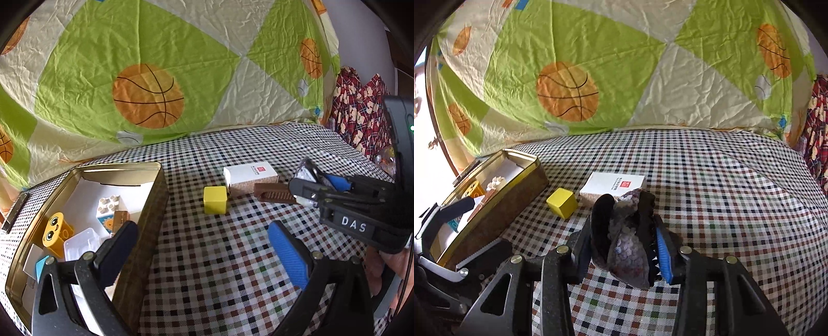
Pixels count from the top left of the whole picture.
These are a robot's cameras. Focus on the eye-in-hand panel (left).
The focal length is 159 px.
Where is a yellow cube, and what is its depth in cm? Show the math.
Location: (215, 199)
Edges: (215, 186), (215, 214)
Apparent size = 214 - 186 = 28 px
Physical size ≈ 3.7 cm
Distance = focal length × physical size / apparent size = 159 × 3.7 / 28 = 21.0 cm
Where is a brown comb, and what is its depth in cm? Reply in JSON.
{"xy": [275, 194], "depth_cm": 20.3}
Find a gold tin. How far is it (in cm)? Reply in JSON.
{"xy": [153, 207], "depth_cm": 17.1}
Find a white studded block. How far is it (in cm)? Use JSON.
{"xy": [110, 209], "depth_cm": 15.6}
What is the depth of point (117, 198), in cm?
17.5
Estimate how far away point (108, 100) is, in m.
0.267
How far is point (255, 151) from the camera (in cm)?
33.2
